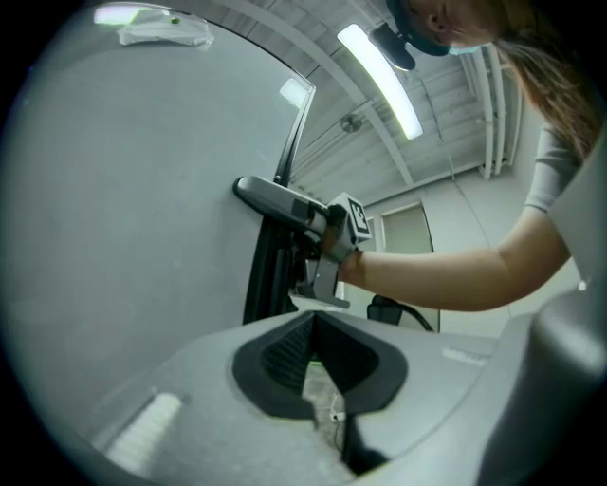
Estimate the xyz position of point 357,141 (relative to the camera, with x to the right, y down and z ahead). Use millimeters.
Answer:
(594, -1189, 1429)

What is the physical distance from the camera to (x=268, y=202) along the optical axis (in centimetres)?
13.6

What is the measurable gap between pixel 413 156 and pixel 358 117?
1057 mm

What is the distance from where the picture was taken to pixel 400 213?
2.023m

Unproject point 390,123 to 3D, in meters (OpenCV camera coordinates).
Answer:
(0.885, -1.261, 1.124)

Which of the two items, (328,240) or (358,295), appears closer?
(328,240)

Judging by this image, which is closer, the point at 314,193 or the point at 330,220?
the point at 330,220

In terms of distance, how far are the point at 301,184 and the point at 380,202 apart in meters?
1.371

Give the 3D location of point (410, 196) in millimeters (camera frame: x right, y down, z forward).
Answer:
(1572, -698, 1842)

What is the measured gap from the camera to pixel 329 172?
6.392ft

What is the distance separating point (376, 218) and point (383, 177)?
0.674 m

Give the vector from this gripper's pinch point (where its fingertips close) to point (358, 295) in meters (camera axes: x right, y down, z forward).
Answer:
(0.841, 0.801, 2.056)

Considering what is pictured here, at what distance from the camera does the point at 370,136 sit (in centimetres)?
132.7

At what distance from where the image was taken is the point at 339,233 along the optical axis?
17.2 centimetres

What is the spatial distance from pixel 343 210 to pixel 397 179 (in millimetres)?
2302

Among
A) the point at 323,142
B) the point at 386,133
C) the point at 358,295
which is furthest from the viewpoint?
the point at 358,295

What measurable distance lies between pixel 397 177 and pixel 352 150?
0.842 meters

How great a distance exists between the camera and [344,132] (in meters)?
1.339

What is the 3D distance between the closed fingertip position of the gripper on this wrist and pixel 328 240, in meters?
0.088

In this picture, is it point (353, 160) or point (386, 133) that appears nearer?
point (386, 133)

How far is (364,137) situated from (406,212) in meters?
1.310

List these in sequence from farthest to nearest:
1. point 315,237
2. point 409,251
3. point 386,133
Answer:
point 409,251, point 386,133, point 315,237

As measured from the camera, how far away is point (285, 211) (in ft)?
0.474

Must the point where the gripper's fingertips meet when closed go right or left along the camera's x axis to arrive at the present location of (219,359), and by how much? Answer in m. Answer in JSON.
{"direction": "left", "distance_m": 0.046}

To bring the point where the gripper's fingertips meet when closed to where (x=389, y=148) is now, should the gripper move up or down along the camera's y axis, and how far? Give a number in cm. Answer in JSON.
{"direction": "up", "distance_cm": 109.5}

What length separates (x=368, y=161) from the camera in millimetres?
1671

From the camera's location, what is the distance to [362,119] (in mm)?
1156
